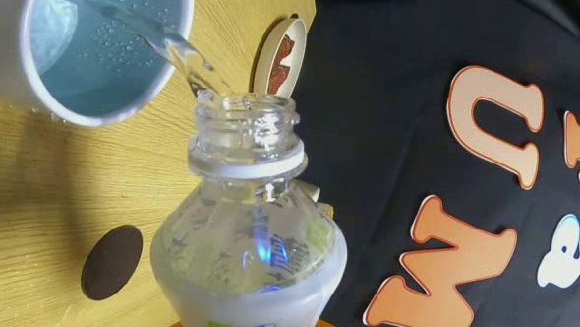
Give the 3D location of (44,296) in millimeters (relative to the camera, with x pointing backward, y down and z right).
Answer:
(-204, 135, -219)

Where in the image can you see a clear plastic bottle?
[249, 265]

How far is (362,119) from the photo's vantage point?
0.72 m

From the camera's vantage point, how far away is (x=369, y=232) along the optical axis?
67.8cm

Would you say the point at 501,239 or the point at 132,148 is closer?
the point at 132,148

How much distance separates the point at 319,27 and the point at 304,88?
211mm

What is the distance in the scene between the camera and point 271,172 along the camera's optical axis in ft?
0.26

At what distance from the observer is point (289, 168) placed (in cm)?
8.3

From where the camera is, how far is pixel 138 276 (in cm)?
38.3

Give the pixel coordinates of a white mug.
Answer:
[8, 33]

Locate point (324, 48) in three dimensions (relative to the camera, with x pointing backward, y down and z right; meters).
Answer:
(-0.759, -0.328, 0.093)

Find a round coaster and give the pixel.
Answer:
(281, 58)

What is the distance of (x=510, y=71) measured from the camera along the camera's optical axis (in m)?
0.72

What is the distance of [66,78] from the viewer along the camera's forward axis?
129 millimetres

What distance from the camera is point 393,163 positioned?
701mm

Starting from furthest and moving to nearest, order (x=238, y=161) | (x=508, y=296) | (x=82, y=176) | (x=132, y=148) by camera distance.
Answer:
(x=508, y=296) > (x=132, y=148) > (x=82, y=176) > (x=238, y=161)

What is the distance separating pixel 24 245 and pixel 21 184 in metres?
0.06

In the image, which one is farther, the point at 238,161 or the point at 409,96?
the point at 409,96

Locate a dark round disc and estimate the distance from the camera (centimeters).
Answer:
(111,260), 29.7 centimeters

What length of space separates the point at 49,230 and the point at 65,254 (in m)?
0.04

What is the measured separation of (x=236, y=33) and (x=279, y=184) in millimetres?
388
